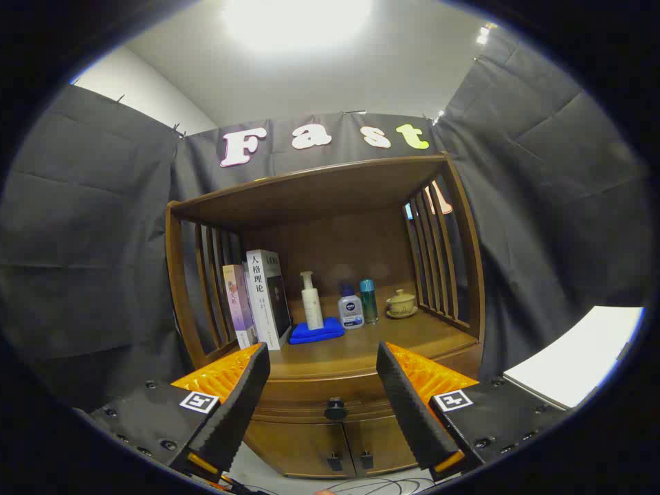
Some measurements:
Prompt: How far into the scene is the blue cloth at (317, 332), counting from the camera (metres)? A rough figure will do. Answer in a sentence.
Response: The distance between the camera and the blue cloth at (317, 332) comes out to 0.51 m.

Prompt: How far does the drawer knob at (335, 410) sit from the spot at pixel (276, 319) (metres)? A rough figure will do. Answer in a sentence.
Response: The Euclidean distance from the spot at pixel (276, 319) to the drawer knob at (335, 410) measures 0.30 m.

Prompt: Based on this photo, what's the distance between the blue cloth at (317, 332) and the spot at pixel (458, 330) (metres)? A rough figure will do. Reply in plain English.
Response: Straight-line distance, the blue cloth at (317, 332) to the spot at pixel (458, 330): 0.32 m.

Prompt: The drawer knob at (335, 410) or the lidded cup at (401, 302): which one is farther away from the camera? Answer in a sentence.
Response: Seen from the camera, of the drawer knob at (335, 410) and the lidded cup at (401, 302) the further one is the lidded cup.

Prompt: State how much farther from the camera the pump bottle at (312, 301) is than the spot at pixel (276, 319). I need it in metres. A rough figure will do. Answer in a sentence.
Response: The depth of the pump bottle at (312, 301) minus the depth of the spot at pixel (276, 319) comes out to 0.08 m.

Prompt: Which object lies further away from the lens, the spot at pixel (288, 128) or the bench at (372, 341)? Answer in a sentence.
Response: Comparing how far the spot at pixel (288, 128) and the bench at (372, 341) are from the camera, the farther is the spot at pixel (288, 128).

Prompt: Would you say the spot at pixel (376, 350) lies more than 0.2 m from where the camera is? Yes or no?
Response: yes

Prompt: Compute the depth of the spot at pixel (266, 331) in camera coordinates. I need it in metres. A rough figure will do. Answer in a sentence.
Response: From the viewpoint of this photo, the spot at pixel (266, 331) is 0.46 m away.

